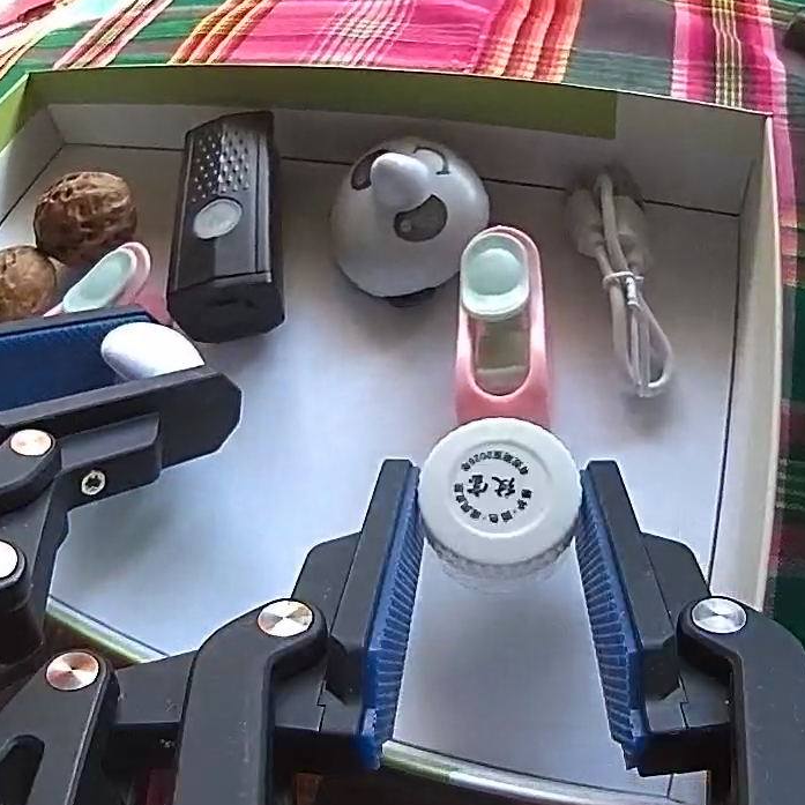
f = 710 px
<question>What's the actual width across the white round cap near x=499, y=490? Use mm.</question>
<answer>I'd say 26 mm.</answer>
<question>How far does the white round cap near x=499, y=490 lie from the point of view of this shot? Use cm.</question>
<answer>Approximately 11.1 cm.</answer>
